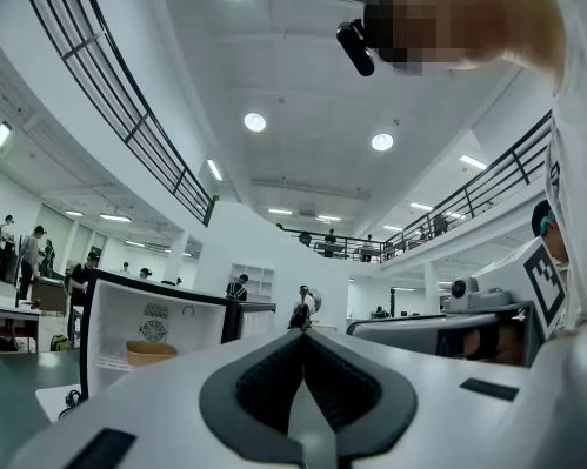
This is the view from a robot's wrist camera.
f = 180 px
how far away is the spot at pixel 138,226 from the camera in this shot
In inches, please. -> approximately 154.2 inches
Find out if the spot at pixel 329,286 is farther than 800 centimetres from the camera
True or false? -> false
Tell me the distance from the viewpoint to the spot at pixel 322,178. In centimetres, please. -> approximately 553.3 centimetres
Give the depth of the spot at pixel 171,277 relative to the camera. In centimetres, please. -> approximately 328.4 centimetres
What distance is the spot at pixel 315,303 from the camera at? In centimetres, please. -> approximately 332.7 centimetres
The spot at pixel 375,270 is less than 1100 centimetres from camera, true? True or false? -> true
